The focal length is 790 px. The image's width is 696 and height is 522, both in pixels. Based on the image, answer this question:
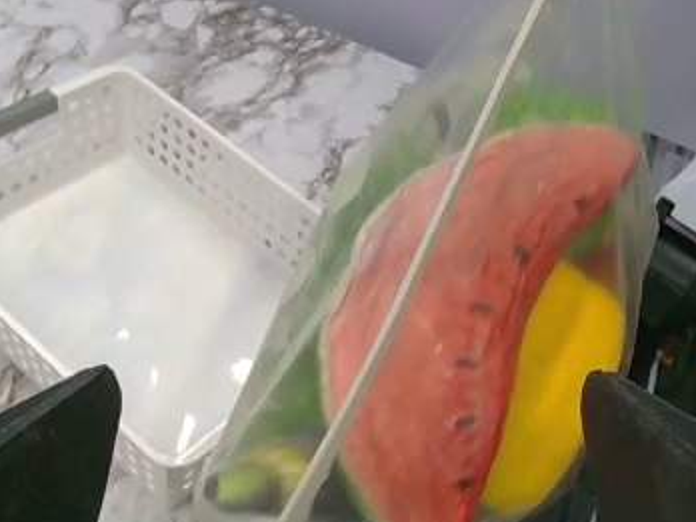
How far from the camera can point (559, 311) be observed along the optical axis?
0.752 ft

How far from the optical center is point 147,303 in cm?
58.0

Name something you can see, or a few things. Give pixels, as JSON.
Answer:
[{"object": "zipper", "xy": [431, 235]}]

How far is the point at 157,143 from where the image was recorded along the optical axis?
0.65m

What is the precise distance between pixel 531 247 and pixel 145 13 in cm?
69.8

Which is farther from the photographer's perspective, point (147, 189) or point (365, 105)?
point (365, 105)

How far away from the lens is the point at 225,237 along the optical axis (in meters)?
0.63

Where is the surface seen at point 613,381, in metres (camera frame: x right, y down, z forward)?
(0.046, 0.021, 0.134)

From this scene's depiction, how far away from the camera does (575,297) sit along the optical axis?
0.760ft

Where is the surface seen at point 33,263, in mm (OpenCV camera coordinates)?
(-231, 2, 586)

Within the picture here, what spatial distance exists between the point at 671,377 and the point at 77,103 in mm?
514

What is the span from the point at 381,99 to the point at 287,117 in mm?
104

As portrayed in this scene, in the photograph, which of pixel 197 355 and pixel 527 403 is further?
pixel 197 355

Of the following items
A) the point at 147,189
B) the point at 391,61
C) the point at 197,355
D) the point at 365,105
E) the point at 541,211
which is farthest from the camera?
the point at 391,61

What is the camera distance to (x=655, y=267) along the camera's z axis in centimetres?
51.6

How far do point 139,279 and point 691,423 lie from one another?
52.3cm

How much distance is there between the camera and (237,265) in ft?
2.02

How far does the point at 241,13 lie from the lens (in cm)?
85.0
